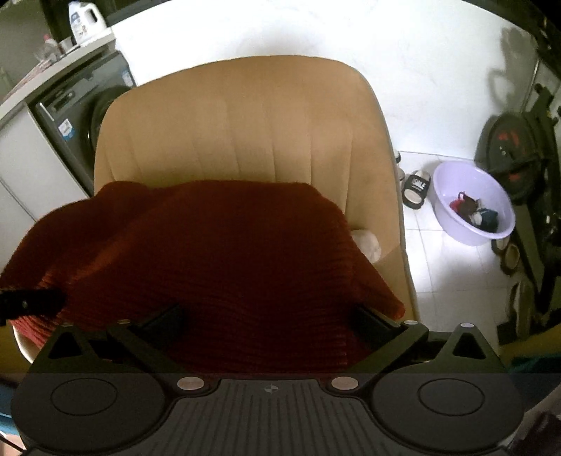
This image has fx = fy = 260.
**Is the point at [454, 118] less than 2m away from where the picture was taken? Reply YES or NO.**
YES

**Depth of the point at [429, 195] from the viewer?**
Roughly 1.053m.

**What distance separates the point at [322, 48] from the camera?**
Close to 0.946m.

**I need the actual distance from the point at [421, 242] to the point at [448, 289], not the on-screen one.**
I'd say 0.235m.

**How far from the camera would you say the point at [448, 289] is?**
It's 0.863m away.

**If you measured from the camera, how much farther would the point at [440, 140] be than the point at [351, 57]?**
By about 0.225m.

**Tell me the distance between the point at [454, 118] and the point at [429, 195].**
It comes to 0.511m.

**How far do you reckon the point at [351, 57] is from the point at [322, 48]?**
Approximately 0.146m.

